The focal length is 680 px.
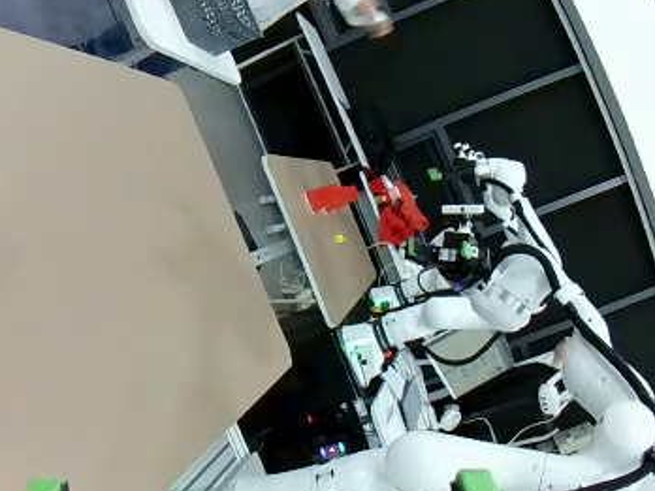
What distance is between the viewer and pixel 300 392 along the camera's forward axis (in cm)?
211.6

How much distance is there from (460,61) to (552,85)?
0.56m

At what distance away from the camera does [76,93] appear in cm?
87.2

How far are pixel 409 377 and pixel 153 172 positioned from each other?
1869 millimetres

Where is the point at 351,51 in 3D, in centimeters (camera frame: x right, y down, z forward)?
(15.2, -115.2, 396.2)

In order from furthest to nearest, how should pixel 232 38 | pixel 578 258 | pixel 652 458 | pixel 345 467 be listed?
1. pixel 578 258
2. pixel 232 38
3. pixel 345 467
4. pixel 652 458

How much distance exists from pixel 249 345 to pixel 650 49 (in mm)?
3378

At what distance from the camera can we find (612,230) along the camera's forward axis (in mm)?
3847

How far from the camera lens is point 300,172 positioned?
2456 mm

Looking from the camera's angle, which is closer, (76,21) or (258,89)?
(76,21)

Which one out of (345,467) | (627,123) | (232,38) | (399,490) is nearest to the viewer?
(399,490)

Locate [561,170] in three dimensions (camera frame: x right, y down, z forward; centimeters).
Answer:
(137.9, -45.5, 386.1)

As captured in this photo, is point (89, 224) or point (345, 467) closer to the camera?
point (89, 224)

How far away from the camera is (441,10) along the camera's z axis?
383.6 centimetres

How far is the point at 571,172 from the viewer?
12.629 feet

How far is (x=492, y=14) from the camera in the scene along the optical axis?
3.79m

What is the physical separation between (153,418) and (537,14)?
3.67 metres

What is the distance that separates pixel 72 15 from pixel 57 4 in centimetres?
9.6

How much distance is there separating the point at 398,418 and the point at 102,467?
186.0 cm

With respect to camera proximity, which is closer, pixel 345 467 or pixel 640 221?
pixel 345 467

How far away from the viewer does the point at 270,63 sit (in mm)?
3860

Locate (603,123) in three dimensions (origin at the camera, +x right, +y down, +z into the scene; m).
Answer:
(1.621, -0.733, 3.767)

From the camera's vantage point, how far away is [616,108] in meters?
3.64
